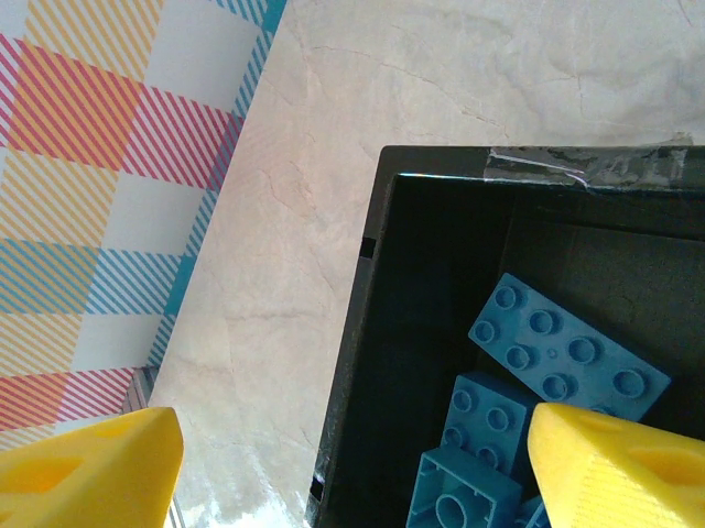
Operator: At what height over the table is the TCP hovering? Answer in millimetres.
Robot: 115
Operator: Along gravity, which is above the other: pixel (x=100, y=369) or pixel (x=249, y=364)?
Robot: pixel (x=100, y=369)
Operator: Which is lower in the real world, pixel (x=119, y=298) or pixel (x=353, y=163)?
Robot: pixel (x=353, y=163)
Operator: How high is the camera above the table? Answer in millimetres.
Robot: 181
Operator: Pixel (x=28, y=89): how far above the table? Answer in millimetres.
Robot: 154
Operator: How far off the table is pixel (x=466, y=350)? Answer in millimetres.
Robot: 16
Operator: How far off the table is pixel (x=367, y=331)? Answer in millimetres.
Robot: 75
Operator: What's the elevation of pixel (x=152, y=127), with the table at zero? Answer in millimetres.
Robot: 56
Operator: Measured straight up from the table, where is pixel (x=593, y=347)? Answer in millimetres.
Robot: 23
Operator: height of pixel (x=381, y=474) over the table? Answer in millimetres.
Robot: 52
